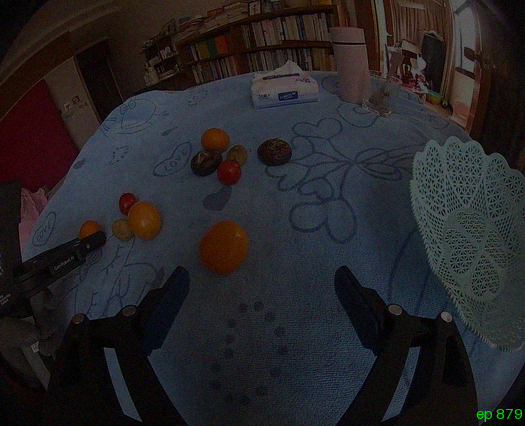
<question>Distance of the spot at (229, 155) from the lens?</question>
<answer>About 229mm</answer>
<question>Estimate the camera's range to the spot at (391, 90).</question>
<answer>About 235mm</answer>
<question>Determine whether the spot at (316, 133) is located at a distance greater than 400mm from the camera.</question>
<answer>No</answer>
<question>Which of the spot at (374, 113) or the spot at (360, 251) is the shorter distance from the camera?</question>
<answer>The spot at (360, 251)</answer>
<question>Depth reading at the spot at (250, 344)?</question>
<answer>About 116mm</answer>
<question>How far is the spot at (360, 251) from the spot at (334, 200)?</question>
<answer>About 56mm</answer>
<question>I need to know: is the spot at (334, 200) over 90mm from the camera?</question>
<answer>Yes</answer>
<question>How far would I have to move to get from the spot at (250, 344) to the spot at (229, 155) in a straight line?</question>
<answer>About 197mm</answer>
